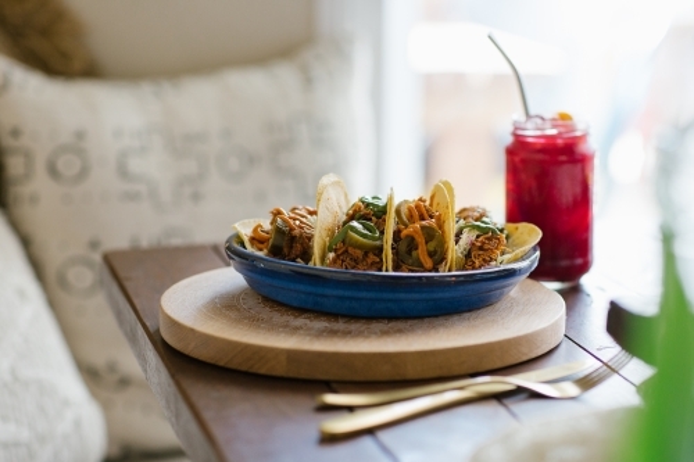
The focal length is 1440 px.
Looking through the camera, the glass mason jar near (x=553, y=194) is about 126.1 centimetres away.
The distance between the lens and the blue ceramic plate near (x=375, y=286) is 106.5 centimetres.
The camera sees the taco shell near (x=328, y=214) at a depth of 114.5 centimetres.
For the gold knife near (x=435, y=401) versus the surface at (x=18, y=375), the deeper object is the surface at (x=18, y=375).
Of the surface at (x=607, y=371) and the surface at (x=665, y=176), the one with the larger depth is the surface at (x=607, y=371).
The actual distance between the taco shell near (x=328, y=214) and the surface at (x=607, y=371) is close to 25.8 centimetres.
